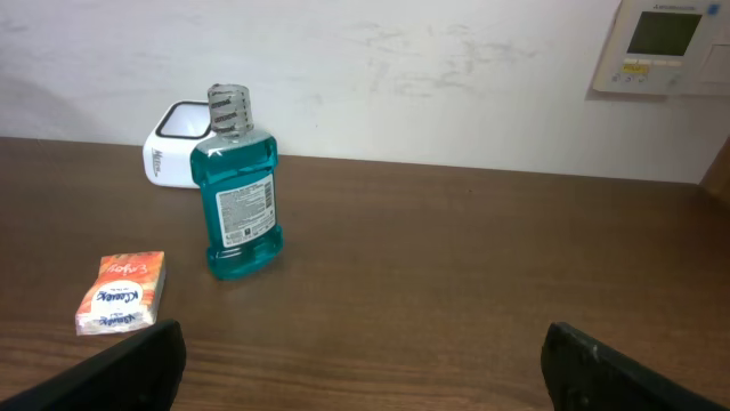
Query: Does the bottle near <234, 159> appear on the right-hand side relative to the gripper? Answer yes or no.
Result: no
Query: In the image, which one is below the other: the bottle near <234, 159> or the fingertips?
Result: the fingertips
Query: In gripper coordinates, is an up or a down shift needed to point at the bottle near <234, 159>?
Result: down
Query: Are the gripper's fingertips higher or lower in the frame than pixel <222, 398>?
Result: higher
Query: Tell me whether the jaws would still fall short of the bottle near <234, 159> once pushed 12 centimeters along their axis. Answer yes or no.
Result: yes
